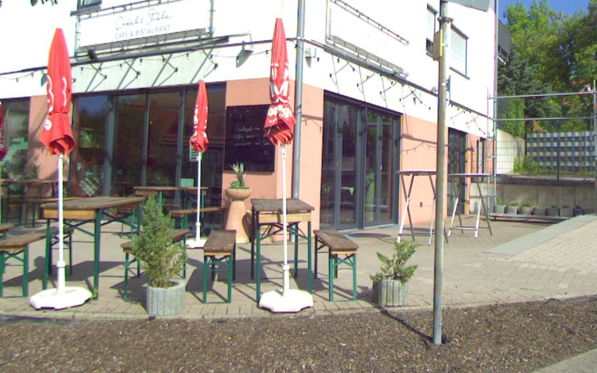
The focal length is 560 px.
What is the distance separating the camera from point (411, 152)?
1297 centimetres

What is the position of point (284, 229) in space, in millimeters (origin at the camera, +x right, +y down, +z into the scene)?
(-215, 629, 8672)

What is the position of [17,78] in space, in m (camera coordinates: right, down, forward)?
(-6.19, -2.30, 12.35)

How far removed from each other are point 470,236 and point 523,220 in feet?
17.7

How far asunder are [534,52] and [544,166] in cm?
621

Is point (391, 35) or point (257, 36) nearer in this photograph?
point (257, 36)

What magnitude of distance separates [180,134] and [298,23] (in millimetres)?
2845

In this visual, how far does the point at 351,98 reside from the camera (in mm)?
10524

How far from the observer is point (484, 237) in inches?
384

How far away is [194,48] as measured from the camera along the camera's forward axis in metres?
8.24

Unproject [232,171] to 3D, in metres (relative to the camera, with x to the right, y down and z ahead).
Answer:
(-1.06, -0.24, 8.99)

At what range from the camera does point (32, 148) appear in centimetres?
1200

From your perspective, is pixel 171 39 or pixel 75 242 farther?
pixel 171 39

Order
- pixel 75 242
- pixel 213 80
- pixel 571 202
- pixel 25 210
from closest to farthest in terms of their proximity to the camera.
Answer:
1. pixel 75 242
2. pixel 213 80
3. pixel 25 210
4. pixel 571 202

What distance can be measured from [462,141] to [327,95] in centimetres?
834

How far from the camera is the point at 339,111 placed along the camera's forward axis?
10333 mm

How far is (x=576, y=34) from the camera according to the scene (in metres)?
25.3

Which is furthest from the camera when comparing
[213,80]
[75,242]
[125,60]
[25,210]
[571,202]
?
[571,202]

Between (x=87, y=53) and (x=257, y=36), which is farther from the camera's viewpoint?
(x=87, y=53)

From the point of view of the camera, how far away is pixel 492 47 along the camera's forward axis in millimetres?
19033

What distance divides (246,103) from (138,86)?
101 inches

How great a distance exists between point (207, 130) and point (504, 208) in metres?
9.50

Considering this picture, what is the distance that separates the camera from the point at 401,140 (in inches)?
493
